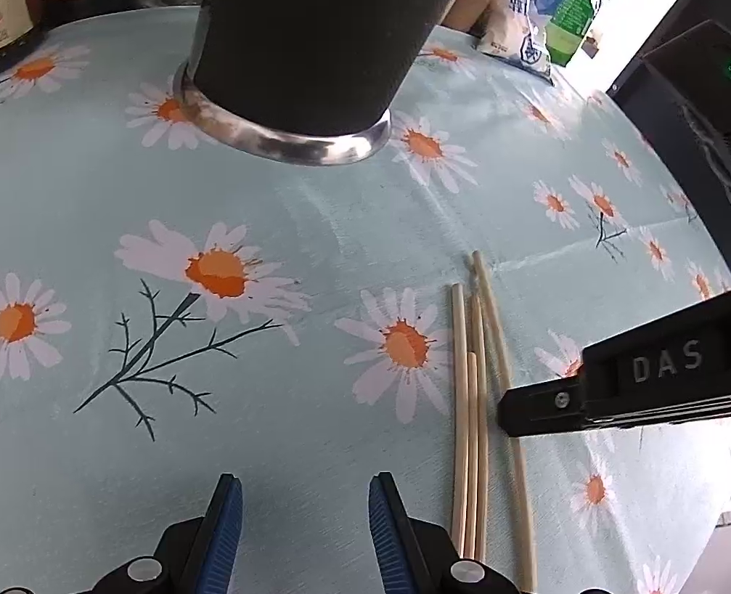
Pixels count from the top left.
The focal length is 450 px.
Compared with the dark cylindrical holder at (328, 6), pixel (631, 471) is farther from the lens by 5.4 cm.
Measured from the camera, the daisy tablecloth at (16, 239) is 12.9 cm away.
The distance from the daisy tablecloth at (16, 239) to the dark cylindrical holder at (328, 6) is 14.5 cm.
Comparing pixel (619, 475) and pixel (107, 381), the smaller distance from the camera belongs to pixel (107, 381).
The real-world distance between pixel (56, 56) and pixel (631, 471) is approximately 39.2 cm.
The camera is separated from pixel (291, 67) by 16.8 cm.
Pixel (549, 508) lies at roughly 16.4 cm from the camera.
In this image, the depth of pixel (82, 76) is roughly 18.3 cm.
